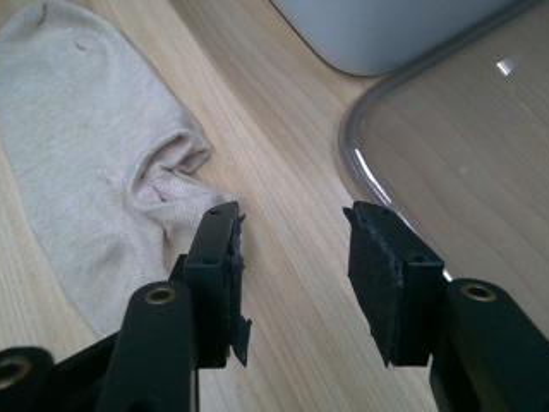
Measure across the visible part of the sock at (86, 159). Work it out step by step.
Physical span ~ 8.8 cm
Opposite edges: (22, 192), (187, 109)
Span in the image = sqrt((187 - 22)**2 + (192 - 109)**2) = 185 px
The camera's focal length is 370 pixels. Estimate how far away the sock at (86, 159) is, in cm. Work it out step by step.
Depth = focal length * physical span / span in the image = 370 * 8.8 / 185 = 17.6 cm
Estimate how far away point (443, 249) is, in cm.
15.5
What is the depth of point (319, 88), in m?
0.18
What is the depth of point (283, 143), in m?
0.17
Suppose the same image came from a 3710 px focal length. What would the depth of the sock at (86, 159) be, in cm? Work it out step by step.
Depth = focal length * physical span / span in the image = 3710 * 8.8 / 185 = 176.5 cm
